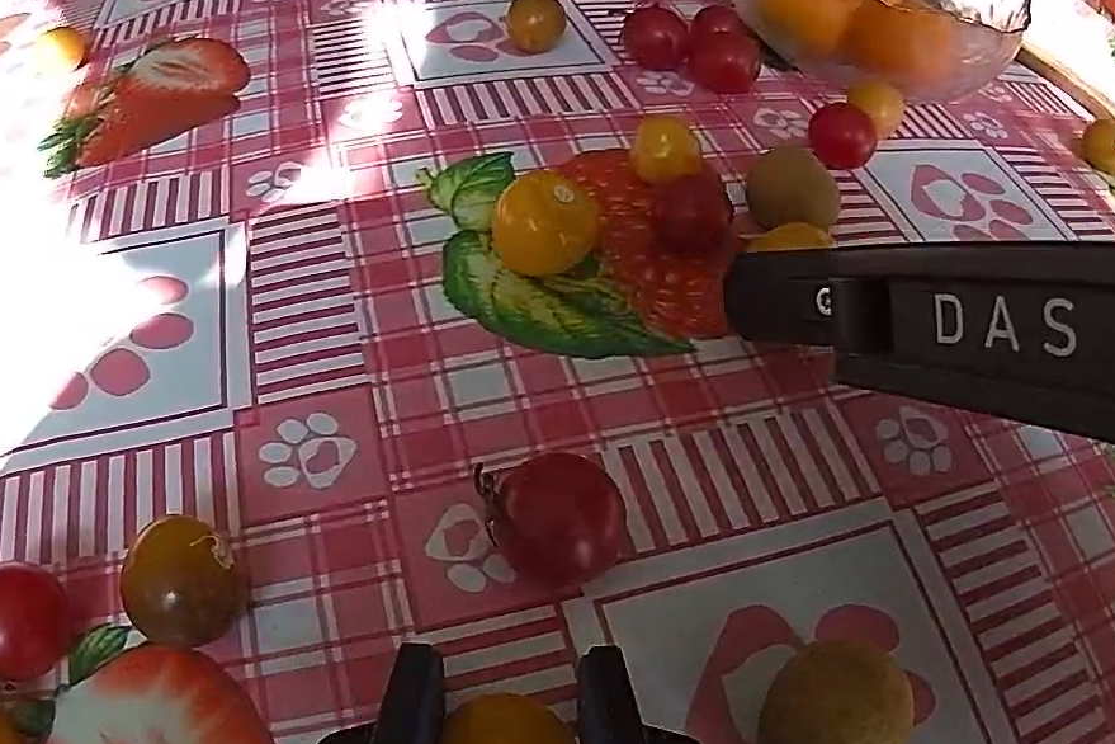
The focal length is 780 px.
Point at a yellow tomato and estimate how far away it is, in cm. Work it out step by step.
Position in the image: (542, 229)
Edge pixels: (491, 223), (599, 223)
Size in the image = 599 - 491 = 108 px
Physical size ~ 2.5 cm
Depth = focal length * physical size / size in the image = 780 * 2.5 / 108 = 18.1 cm
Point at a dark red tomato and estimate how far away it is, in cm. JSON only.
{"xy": [13, 612], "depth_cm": 11.5}
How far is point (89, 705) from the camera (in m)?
0.124
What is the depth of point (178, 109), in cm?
22.7
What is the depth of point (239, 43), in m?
0.254
